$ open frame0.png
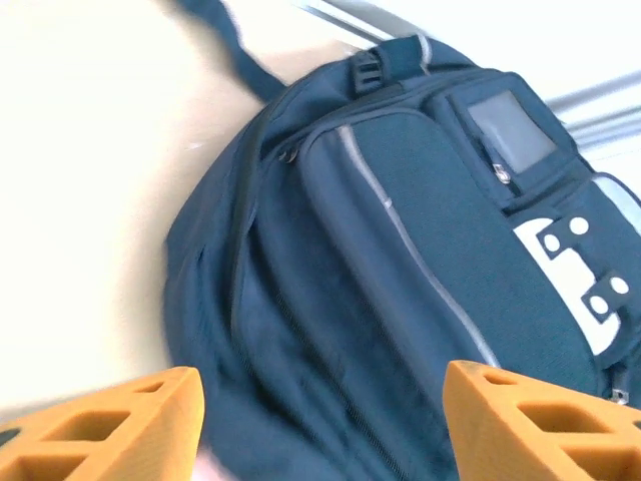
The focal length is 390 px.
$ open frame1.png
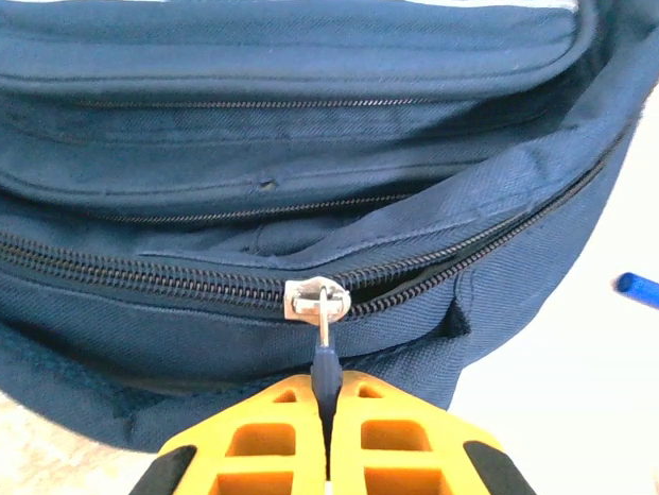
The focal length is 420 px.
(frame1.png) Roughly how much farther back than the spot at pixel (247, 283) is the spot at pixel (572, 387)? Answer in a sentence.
From the viewpoint, the spot at pixel (572, 387) is farther than the spot at pixel (247, 283) by approximately 0.091 meters.
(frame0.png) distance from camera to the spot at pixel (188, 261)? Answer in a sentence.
Relative to the camera, the spot at pixel (188, 261) sits at a depth of 0.187 meters.
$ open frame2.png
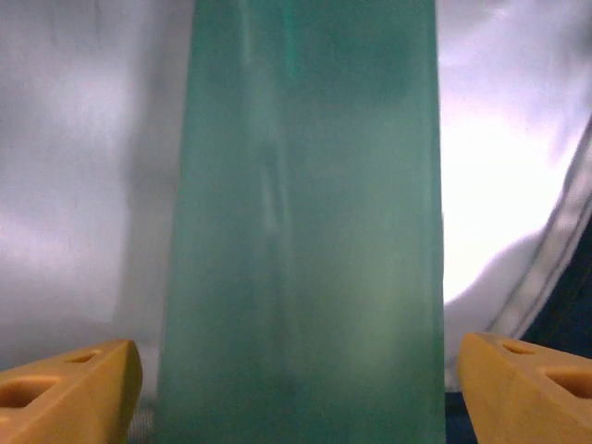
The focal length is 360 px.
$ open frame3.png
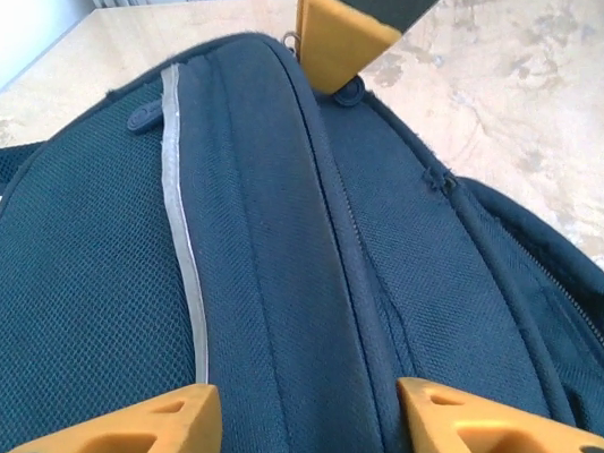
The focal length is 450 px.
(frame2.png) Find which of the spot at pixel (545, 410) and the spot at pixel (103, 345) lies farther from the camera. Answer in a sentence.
Looking at the spot at pixel (545, 410) and the spot at pixel (103, 345), the one further back is the spot at pixel (103, 345).
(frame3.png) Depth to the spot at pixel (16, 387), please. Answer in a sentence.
In camera coordinates, the spot at pixel (16, 387) has a depth of 0.118 meters.
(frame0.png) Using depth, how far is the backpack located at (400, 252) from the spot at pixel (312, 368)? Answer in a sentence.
The Euclidean distance from the backpack located at (400, 252) to the spot at pixel (312, 368) measures 0.077 meters.
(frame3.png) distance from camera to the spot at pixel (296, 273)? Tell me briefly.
The spot at pixel (296, 273) sits 0.110 meters from the camera.
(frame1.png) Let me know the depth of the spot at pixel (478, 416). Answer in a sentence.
The spot at pixel (478, 416) lies at roughly 0.180 meters from the camera.
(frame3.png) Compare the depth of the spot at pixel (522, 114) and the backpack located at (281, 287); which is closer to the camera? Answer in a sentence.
Of the spot at pixel (522, 114) and the backpack located at (281, 287), the lower depth value goes to the backpack located at (281, 287).
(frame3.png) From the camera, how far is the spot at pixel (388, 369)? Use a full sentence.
The distance between the camera and the spot at pixel (388, 369) comes out to 0.091 meters.
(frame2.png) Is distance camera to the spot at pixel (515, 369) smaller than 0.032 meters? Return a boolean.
False
